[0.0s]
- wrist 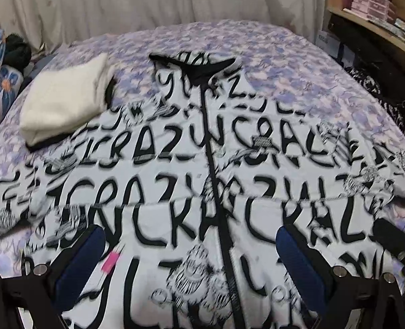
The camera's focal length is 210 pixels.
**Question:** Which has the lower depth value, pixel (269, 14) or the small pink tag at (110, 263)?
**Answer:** It looks like the small pink tag at (110, 263) is nearer.

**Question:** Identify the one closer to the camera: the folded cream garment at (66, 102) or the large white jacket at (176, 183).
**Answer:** the large white jacket

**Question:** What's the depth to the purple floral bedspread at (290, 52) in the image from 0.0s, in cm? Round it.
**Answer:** Maybe 75 cm.

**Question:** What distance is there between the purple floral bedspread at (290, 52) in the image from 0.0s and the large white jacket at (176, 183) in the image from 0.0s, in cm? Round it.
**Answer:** Looks like 79 cm.

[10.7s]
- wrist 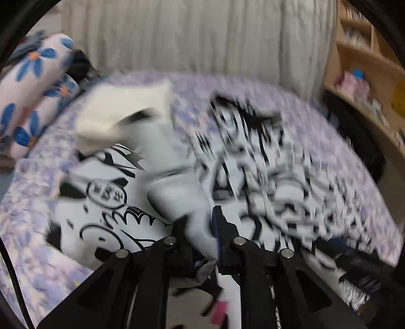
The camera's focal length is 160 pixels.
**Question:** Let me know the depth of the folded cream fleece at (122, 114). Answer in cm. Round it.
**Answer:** Estimated at 33 cm.

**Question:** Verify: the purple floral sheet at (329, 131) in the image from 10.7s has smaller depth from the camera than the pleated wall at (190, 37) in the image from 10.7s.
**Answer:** Yep

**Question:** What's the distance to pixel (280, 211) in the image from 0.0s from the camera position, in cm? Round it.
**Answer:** It's roughly 30 cm from the lens.

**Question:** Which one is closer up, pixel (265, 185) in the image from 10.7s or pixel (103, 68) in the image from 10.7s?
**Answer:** Pixel (265, 185) in the image from 10.7s, I think.

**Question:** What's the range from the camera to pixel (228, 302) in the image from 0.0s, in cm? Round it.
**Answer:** Depth: 21 cm.

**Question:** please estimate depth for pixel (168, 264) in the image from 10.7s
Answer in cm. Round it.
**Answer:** Maybe 6 cm.

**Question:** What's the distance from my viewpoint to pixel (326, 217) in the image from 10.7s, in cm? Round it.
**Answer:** Pixel (326, 217) in the image from 10.7s sits about 26 cm away.

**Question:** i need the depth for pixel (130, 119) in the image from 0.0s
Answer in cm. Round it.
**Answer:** It's about 47 cm away.

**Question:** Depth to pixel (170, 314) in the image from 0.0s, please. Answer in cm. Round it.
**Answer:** I'd say 20 cm.

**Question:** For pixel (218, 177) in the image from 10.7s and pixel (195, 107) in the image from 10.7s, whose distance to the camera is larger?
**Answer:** That would be pixel (195, 107) in the image from 10.7s.

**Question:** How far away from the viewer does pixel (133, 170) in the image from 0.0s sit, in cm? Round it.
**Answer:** Looks like 36 cm.

